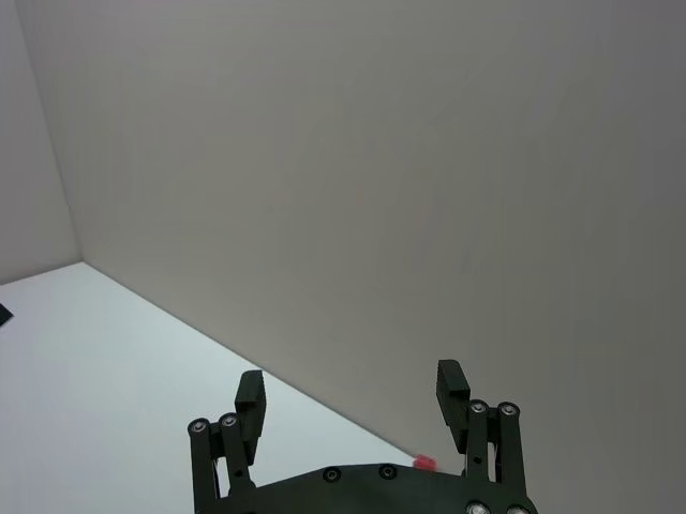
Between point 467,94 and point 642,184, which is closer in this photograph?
point 642,184

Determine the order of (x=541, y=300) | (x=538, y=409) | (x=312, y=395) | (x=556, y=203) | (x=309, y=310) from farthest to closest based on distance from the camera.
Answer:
1. (x=312, y=395)
2. (x=309, y=310)
3. (x=538, y=409)
4. (x=541, y=300)
5. (x=556, y=203)

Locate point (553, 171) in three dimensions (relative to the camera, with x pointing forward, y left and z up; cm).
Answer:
(25.6, -13.0, 5.2)

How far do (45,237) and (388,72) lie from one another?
2.387 feet

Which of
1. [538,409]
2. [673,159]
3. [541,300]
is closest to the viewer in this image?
[673,159]

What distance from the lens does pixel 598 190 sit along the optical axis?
0.244 m

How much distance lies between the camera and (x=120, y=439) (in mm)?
459

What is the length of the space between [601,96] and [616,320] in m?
0.135

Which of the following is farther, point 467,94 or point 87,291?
point 87,291

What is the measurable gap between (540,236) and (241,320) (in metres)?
0.389

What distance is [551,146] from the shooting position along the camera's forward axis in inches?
9.91

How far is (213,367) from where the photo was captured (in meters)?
0.551

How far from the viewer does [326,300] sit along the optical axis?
17.04 inches

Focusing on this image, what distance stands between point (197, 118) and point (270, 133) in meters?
0.112

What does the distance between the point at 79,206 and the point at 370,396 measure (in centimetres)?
64.6

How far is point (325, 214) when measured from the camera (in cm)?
39.1

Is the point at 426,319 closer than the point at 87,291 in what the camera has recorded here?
Yes

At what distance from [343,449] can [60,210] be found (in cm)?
66.1

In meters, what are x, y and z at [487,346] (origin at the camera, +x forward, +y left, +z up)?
(0.330, -0.115, -0.070)

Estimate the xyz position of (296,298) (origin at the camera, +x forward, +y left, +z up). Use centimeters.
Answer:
(46.2, 4.8, -4.5)

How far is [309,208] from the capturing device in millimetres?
401

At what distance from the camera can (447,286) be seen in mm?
334

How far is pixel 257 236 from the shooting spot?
466 millimetres
